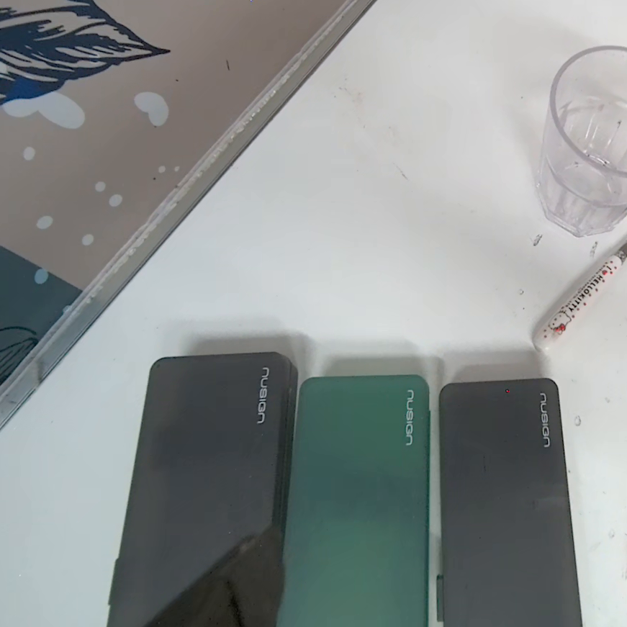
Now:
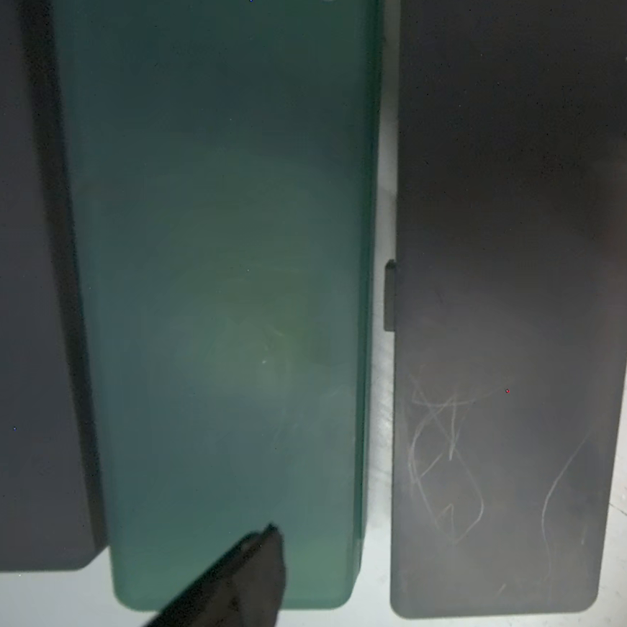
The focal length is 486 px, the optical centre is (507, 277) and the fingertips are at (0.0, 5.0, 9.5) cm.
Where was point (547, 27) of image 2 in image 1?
[505, 439]
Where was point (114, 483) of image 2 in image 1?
out of view
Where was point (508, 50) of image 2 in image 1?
[489, 452]
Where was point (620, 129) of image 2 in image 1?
[549, 480]
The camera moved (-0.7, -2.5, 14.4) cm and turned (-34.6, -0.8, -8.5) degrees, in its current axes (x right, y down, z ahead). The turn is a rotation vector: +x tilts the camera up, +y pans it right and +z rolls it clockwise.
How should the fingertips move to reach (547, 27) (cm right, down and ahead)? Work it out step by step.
In image 1: (505, 439)
Lens distortion: small, but non-square pixels can throw off triangulation
Depth ≈ 12.0 cm
Right of the camera ≈ 1.0 cm
Down from the camera ≈ -5.8 cm
Offset = (right, down, depth) − fingertips = (1.0, -5.8, 12.0) − (0.0, 5.0, 9.5) = (1.0, -10.8, 2.5) cm
Between the fingers? no
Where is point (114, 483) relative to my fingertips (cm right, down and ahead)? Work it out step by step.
In image 1: out of view, so can't triangulate
Depth ≈ 13.1 cm
Right of the camera ≈ -10.6 cm
Down from the camera ≈ 5.2 cm
Offset = (right, down, depth) − fingertips = (-10.6, 5.2, 13.1) − (0.0, 5.0, 9.5) = (-10.6, 0.2, 3.6) cm
Between the fingers? no
